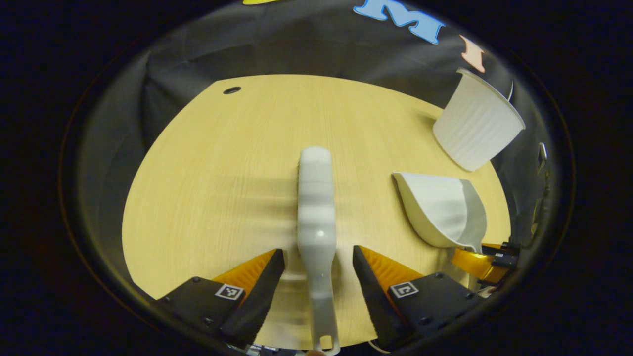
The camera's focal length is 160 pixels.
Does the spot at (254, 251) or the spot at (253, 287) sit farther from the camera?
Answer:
The spot at (254, 251).
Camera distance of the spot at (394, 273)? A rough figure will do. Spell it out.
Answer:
Eight centimetres.
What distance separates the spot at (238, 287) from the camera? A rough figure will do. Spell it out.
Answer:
Seven centimetres.
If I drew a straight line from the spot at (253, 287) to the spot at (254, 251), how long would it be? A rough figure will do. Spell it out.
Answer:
Eight centimetres.
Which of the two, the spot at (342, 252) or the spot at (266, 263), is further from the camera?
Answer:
The spot at (342, 252).
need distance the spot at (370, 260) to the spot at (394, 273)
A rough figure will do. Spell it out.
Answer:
Three centimetres.
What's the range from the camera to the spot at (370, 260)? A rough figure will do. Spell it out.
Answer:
Eleven centimetres.
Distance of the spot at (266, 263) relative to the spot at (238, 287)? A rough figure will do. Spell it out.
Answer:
Four centimetres.
